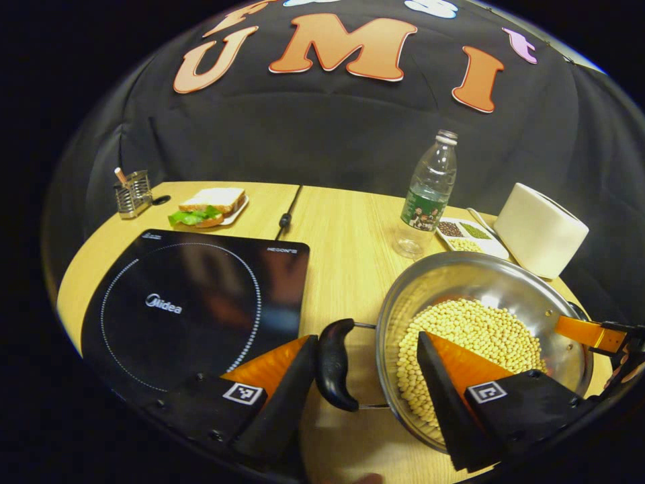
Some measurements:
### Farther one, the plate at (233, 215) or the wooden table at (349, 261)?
The plate

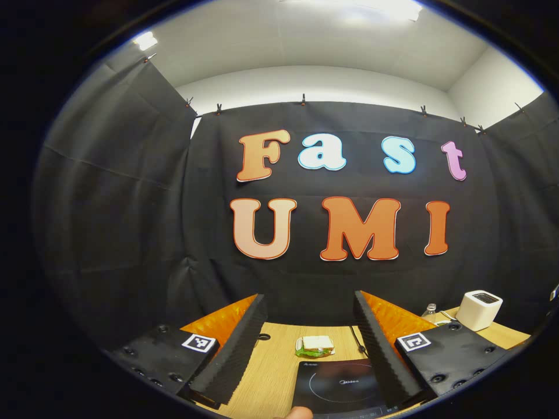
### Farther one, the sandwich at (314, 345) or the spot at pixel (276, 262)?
The spot at pixel (276, 262)

